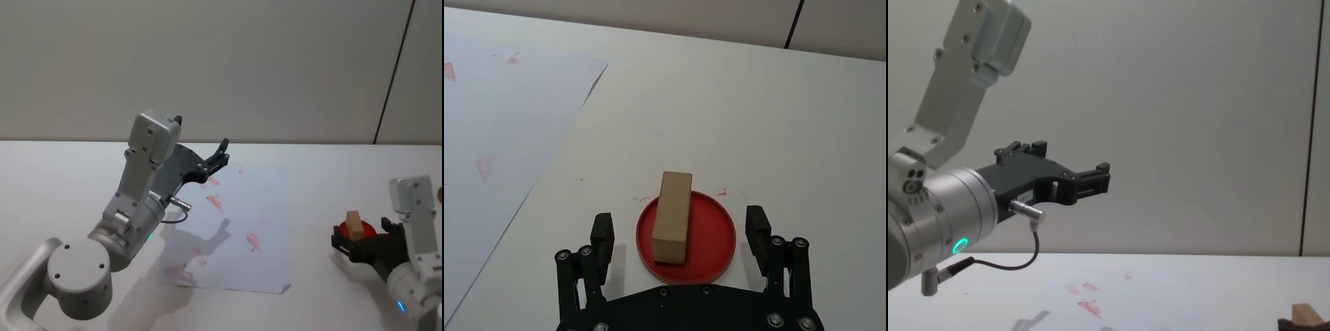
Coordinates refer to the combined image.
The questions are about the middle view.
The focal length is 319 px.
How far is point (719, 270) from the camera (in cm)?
19.1
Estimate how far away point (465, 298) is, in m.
0.182
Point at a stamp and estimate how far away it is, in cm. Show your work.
Position in the image: (672, 215)
Opposite edges: (667, 264), (675, 172)
Apparent size = √((675 - 667)² + (264 - 172)²) = 92 px
Physical size ≈ 5.6 cm
Depth = focal length · physical size / apparent size = 319 · 5.6 / 92 = 19.4 cm
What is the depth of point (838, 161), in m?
0.262
